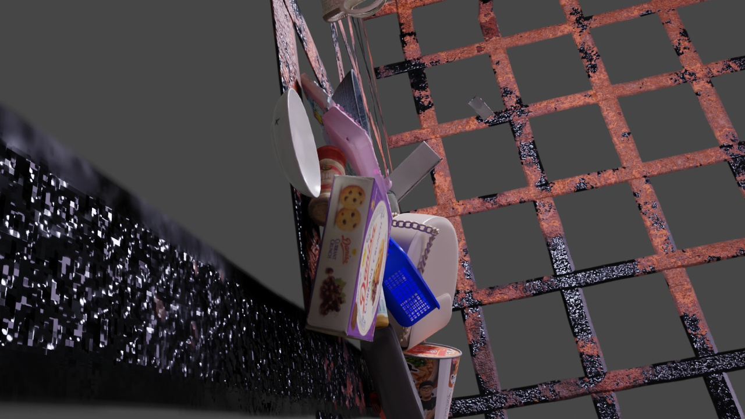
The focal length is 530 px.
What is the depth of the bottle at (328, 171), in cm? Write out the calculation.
Edge pixels: (334, 146), (321, 226)
Real size ≈ 9.2 cm
Apparent size = √((334 - 321)² + (226 - 146)²) = 81 px
Depth = focal length × real size / apparent size = 530 × 9.2 / 81 = 60.2 cm
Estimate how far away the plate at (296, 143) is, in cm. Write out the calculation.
Edge pixels: (284, 92), (312, 197)
Real size ≈ 10.2 cm
Apparent size = √((312 - 284)² + (197 - 92)²) = 109 px
Depth = focal length × real size / apparent size = 530 × 10.2 / 109 = 49.6 cm
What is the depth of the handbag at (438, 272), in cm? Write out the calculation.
Edge pixels: (413, 213), (412, 347)
Real size ≈ 22.0 cm
Apparent size = √((413 - 412)² + (347 - 213)²) = 134 px
Depth = focal length × real size / apparent size = 530 × 22.0 / 134 = 87.0 cm
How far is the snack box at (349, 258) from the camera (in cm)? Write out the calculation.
Edge pixels: (367, 177), (340, 337)
Real size ≈ 16.3 cm
Apparent size = √((367 - 340)² + (337 - 177)²) = 162 px
Depth = focal length × real size / apparent size = 530 × 16.3 / 162 = 53.3 cm
